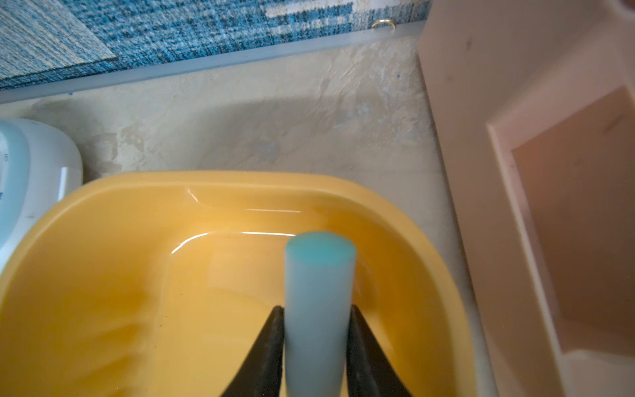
(1) Does the surface at [168, 238] sit beyond the 7 in mark from the camera?
Solution: no
(2) The surface at [276, 379]: more than 7 in from the lens or not?
Solution: no
(3) Estimate the camera's range to the surface at [199, 134]. Round it.
Solution: The surface at [199, 134] sits about 7 in away.
(4) The surface at [385, 30] and the surface at [61, 356]: which one is nearer to the camera?
Solution: The surface at [61, 356] is nearer.
(5) Judging from the image, how far is the surface at [276, 379] from the surface at [61, 356]? Round it.
Solution: About 4 in, straight-line.
(6) From the camera, how far is the surface at [519, 355]? Round it.
Solution: 4 in, roughly.
